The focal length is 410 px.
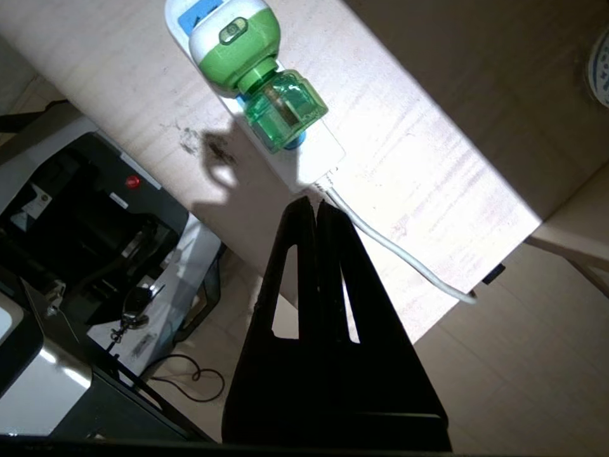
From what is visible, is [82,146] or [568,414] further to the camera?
[568,414]

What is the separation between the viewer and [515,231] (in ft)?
1.181

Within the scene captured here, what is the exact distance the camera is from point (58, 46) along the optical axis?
1.004 feet

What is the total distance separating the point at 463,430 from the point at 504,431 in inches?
4.98

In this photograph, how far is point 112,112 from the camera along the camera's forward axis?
1.050 feet

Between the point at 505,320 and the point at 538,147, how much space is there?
1.004 metres

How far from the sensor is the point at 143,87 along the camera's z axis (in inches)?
12.34

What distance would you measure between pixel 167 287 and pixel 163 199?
0.201 meters

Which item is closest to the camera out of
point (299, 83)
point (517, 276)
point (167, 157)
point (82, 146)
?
point (299, 83)

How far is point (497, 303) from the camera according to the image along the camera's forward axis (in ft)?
3.931

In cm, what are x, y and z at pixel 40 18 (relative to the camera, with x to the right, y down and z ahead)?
(-20.4, -16.3, 30.4)

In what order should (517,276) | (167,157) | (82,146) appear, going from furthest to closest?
(517,276) > (82,146) > (167,157)

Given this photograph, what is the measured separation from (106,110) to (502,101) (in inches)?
12.57

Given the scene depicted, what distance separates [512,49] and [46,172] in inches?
35.32

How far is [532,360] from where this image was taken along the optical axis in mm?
1254

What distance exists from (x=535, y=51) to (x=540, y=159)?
86 mm

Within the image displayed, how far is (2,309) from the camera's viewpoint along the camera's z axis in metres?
0.331

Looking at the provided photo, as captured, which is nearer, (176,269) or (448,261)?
(448,261)

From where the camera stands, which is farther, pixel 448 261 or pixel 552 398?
pixel 552 398

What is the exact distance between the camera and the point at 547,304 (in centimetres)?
119.6

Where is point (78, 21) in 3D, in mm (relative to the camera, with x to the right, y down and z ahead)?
(-175, -160, 306)

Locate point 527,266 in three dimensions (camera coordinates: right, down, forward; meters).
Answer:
(0.609, 0.104, 1.161)

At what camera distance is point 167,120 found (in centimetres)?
32.0
